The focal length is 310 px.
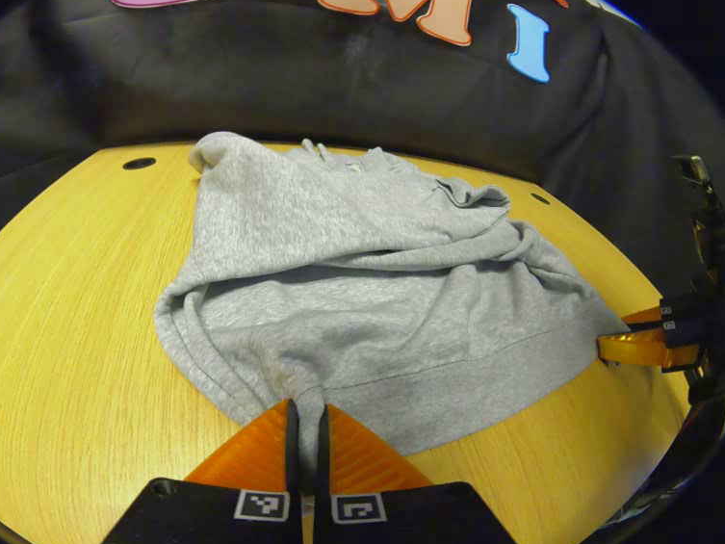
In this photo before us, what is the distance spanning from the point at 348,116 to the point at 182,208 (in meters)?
0.381

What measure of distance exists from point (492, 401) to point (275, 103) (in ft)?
1.812

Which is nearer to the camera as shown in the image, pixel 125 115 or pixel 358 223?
pixel 358 223

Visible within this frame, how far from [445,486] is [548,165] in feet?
3.052

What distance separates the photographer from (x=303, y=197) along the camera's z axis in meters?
0.222

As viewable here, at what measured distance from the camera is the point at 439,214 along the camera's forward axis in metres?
0.325

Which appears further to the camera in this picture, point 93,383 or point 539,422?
point 539,422

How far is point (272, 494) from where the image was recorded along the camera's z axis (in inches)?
2.34

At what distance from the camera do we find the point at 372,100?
490 mm

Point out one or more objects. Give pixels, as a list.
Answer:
- counter (34, 337)

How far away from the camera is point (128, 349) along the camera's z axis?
13.3 centimetres

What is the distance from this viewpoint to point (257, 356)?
147 mm

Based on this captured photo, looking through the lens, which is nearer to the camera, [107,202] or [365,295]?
[365,295]

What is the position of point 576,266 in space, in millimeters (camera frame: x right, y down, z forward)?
(330, -15, 390)

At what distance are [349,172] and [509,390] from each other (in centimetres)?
32.2

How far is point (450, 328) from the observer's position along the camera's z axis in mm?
195

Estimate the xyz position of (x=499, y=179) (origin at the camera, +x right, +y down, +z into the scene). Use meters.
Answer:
(0.331, -0.248, 0.655)

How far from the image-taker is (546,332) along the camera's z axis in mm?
224
